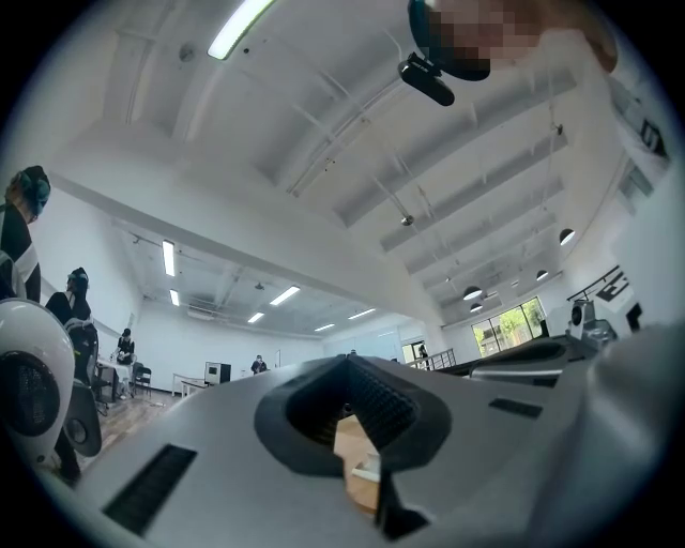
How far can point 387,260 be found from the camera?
148.30 inches

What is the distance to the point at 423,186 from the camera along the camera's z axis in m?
2.492

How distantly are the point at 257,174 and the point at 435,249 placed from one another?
4.336m

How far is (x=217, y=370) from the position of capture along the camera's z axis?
7.368 feet

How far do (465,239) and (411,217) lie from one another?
2.802 meters

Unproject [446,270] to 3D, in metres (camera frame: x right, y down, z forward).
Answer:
(3.348, -0.174, 4.636)

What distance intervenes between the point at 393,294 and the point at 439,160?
2.560m

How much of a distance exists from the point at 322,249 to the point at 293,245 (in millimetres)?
463

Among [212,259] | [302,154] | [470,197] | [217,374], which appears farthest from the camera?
[212,259]

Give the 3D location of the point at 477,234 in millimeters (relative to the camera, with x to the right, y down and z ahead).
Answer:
(3501, -1054, 3380)

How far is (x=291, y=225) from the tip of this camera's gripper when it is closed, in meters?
2.012

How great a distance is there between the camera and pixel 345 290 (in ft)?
7.244

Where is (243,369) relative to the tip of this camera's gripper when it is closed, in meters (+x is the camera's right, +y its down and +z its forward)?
(-3.249, 3.050, 4.273)

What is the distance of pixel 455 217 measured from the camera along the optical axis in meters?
3.072

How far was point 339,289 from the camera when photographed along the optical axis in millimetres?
2171

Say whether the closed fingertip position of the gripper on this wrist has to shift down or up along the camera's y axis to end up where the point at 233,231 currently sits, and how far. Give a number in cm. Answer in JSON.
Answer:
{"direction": "up", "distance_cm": 46.2}

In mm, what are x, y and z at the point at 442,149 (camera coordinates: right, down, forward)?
(1499, -1892, 1811)

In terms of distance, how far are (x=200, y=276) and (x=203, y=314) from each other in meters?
1.598

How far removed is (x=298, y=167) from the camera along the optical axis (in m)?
1.800

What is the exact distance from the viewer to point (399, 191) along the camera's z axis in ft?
7.731

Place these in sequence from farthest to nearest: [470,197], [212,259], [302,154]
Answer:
[212,259] > [470,197] > [302,154]

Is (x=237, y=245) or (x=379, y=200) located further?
(x=379, y=200)

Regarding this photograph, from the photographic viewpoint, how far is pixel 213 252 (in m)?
1.238

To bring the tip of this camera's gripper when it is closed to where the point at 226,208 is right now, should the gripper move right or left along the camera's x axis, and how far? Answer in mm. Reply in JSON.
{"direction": "left", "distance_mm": 1139}

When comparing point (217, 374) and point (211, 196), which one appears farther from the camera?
point (217, 374)

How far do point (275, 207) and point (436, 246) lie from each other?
3940 mm

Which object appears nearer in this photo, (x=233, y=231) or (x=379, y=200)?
(x=233, y=231)
